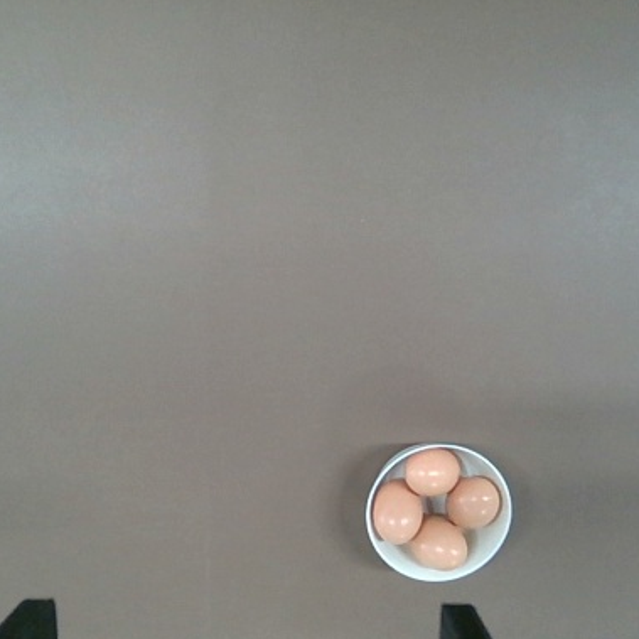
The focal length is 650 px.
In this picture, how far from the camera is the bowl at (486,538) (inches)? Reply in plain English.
The camera sees the bowl at (486,538) at a depth of 21.4 inches.
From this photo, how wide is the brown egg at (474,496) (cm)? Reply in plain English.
A gripper closing on the brown egg at (474,496) needs an opening of about 4.2 centimeters.
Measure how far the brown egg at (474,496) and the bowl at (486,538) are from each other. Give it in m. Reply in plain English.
A straight line from the brown egg at (474,496) to the bowl at (486,538) would be 0.042 meters long.
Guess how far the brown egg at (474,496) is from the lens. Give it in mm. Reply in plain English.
Seen from the camera, the brown egg at (474,496) lies at a depth of 531 millimeters.
